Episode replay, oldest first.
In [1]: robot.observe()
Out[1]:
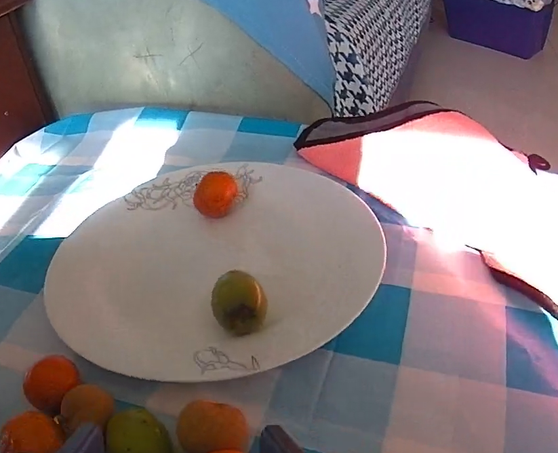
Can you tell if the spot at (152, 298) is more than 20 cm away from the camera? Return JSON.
{"answer": true}
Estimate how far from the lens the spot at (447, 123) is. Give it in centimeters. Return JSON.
{"answer_cm": 37.0}
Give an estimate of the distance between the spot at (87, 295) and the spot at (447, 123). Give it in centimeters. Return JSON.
{"answer_cm": 28.6}
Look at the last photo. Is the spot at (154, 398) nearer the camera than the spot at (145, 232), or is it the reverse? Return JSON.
{"answer": "spot at (154, 398)"}
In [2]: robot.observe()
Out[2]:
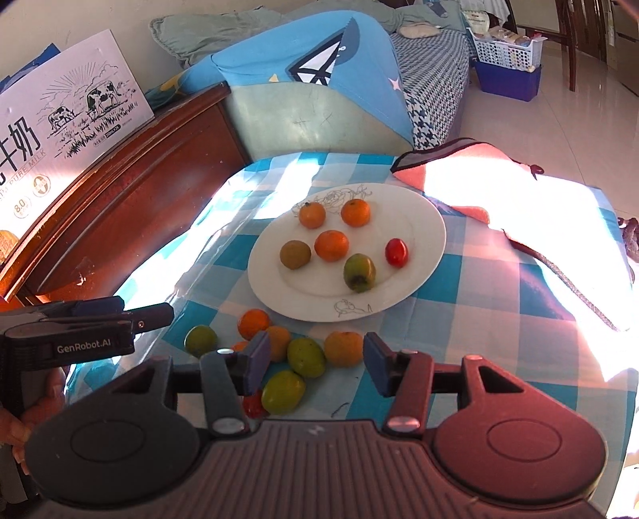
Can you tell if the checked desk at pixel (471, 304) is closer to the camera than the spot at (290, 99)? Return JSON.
{"answer": true}
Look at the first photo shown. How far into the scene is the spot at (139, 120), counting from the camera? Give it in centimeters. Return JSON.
{"answer_cm": 49.1}
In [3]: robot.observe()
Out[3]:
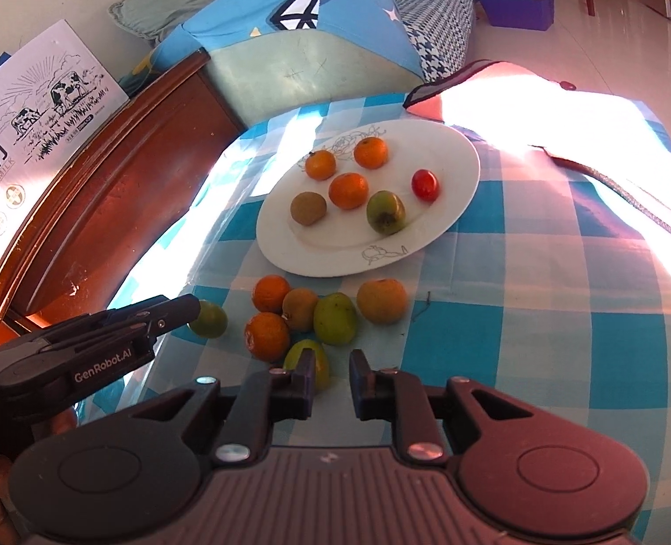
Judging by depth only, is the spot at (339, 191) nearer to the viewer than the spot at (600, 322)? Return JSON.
{"answer": false}
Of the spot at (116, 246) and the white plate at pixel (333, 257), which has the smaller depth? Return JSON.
{"answer": "white plate at pixel (333, 257)"}
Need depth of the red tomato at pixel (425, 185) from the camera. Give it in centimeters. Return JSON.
{"answer_cm": 23.0}
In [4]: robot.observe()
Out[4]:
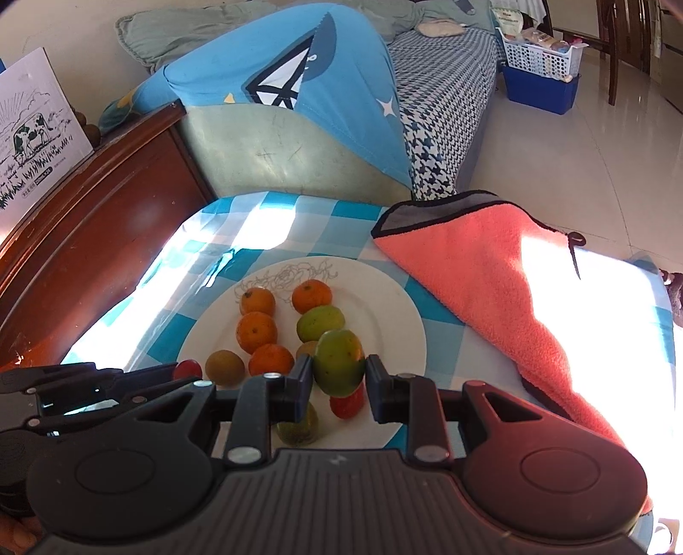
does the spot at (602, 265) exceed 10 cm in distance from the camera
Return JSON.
{"answer": true}
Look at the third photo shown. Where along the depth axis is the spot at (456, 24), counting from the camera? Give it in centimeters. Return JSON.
{"answer_cm": 67.7}
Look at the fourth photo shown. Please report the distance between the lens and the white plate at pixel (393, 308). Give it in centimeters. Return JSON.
{"answer_cm": 23.7}
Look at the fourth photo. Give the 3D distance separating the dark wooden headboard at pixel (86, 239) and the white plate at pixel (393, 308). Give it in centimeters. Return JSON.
{"answer_cm": 37.0}
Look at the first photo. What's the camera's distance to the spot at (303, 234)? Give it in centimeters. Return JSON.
{"answer_cm": 31.7}
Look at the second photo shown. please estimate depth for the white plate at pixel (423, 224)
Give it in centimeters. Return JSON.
{"answer_cm": 28.1}
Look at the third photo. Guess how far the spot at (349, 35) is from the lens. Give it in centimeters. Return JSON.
{"answer_cm": 33.5}
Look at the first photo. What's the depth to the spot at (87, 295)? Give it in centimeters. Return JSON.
{"answer_cm": 27.9}
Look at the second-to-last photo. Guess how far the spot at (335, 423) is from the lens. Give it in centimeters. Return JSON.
{"answer_cm": 17.8}
